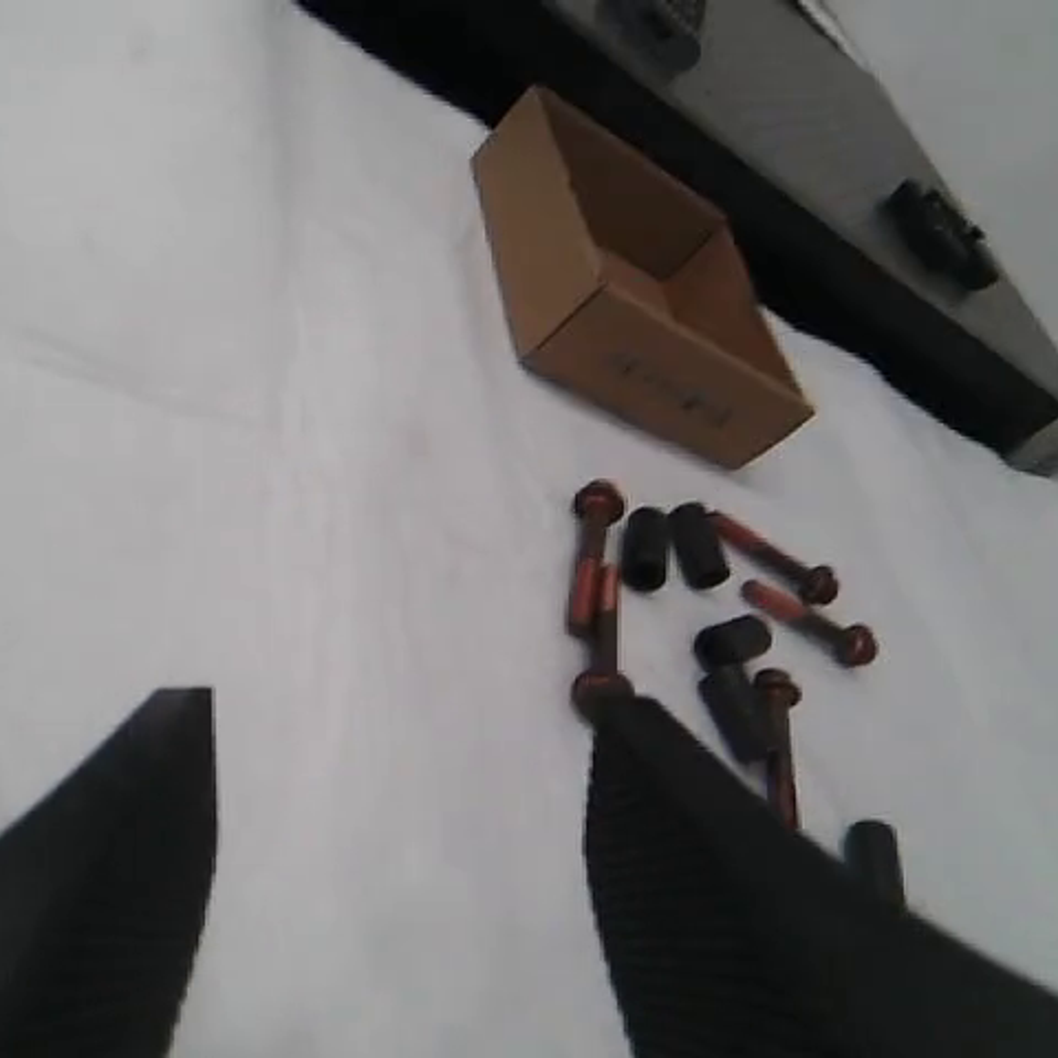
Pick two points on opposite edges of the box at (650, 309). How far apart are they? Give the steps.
Real size ≈ 19.4 cm
Opposite edges: (476, 184), (806, 420)
Size in the image = √((806 - 476)² + (420 - 184)²) = 406 px
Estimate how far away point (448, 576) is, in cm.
35.9
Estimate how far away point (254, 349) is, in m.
0.367
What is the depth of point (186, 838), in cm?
10.4
